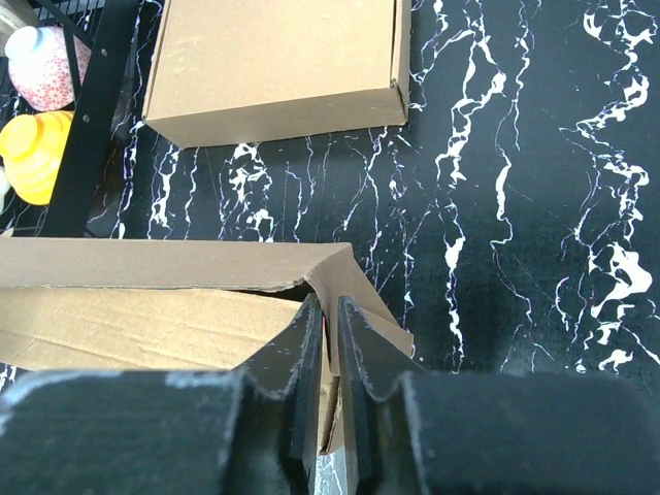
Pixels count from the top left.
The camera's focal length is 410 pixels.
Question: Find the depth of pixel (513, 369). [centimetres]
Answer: ~30.3 cm

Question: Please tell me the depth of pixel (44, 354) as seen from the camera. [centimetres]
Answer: ~21.7 cm

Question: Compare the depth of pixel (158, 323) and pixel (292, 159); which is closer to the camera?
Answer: pixel (158, 323)

